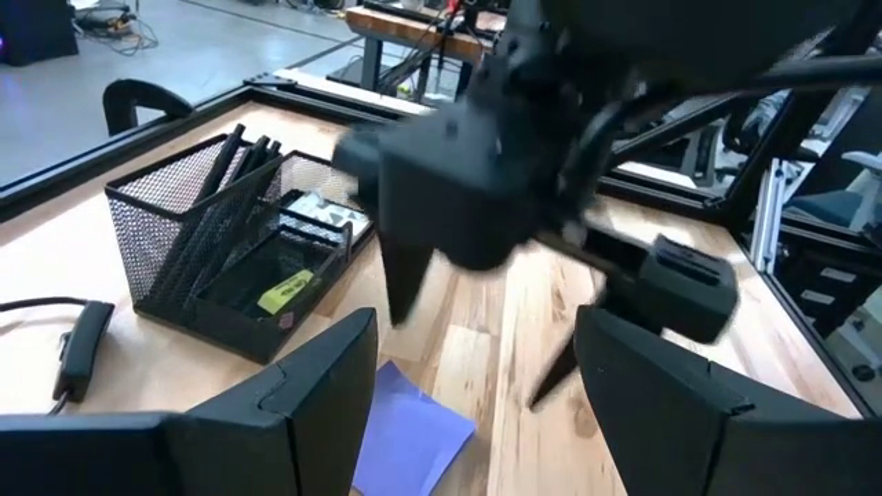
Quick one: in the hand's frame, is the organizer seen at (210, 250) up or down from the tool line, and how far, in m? down by 0.043
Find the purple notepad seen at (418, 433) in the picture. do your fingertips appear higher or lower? higher
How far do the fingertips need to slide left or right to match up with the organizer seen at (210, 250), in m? left by 0.164
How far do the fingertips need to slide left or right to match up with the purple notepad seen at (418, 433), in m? left by 0.027
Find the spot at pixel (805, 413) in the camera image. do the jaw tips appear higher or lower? higher
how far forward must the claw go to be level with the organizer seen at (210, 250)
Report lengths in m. 0.177
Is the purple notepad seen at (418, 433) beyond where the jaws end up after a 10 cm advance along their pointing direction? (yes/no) yes
